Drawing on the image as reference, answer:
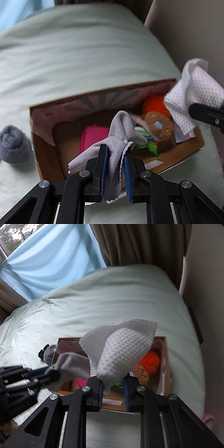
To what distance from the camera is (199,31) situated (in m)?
0.39

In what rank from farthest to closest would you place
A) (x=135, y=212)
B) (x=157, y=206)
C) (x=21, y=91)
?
(x=21, y=91) → (x=135, y=212) → (x=157, y=206)

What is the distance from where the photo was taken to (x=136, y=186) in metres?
0.07

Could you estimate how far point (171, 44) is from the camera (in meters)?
0.57

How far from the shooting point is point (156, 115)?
25.6cm

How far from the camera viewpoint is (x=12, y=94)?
29.7 centimetres

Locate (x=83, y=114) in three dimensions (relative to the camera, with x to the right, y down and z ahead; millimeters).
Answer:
(-62, 6, 287)

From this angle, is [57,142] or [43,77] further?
[43,77]

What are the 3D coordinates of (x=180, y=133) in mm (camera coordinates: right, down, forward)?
(160, 48, 280)

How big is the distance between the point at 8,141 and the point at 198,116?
0.32 m

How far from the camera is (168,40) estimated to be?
0.58 m

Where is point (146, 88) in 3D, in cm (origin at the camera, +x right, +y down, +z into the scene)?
(7.0, -4.8, 26.4)

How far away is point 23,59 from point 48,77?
5.38 inches

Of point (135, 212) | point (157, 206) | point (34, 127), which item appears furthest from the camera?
point (135, 212)

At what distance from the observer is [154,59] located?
0.41m

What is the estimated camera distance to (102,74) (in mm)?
357

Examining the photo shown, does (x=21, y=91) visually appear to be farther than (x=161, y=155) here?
Yes

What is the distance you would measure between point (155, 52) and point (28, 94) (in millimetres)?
433

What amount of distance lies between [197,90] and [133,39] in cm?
40.1

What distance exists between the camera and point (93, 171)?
0.08 meters

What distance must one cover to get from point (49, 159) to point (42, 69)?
260mm

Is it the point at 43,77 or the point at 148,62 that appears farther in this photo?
the point at 148,62

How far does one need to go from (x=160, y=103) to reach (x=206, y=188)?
1.015 ft
